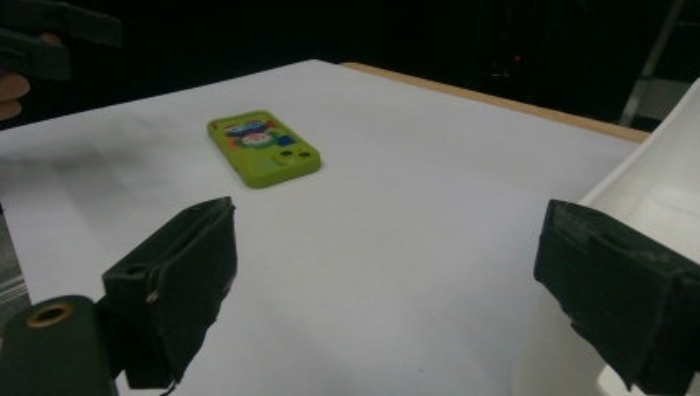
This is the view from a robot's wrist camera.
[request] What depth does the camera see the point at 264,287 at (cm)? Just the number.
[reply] 22.3
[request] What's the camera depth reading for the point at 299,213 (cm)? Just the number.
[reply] 28.4
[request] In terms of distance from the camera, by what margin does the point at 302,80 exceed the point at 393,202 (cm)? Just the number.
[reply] 28.9
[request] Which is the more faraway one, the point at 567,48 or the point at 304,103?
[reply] point at 567,48
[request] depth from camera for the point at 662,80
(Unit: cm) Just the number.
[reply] 135.2
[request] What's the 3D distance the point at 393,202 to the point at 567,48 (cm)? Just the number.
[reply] 154.9
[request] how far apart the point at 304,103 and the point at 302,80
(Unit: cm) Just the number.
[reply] 11.1
